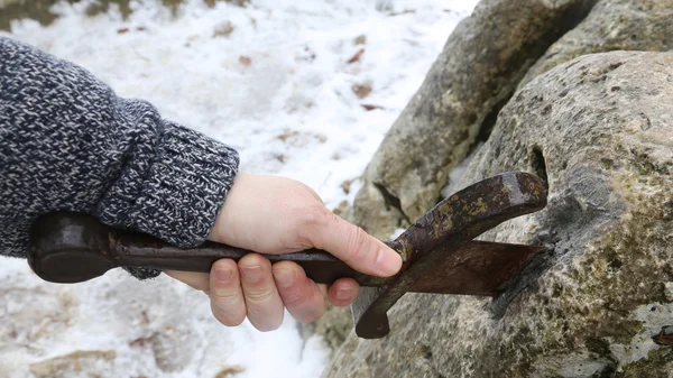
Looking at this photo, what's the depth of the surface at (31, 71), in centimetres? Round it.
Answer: 45 centimetres from the camera.
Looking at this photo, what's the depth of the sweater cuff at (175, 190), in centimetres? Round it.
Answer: 47 centimetres from the camera.
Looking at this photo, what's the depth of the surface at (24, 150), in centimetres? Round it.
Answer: 45 centimetres from the camera.
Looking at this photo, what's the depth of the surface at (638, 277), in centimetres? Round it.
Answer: 45 centimetres from the camera.
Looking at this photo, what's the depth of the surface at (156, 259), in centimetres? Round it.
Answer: 46 centimetres from the camera.
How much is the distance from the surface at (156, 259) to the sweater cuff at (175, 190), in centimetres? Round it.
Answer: roughly 4 centimetres
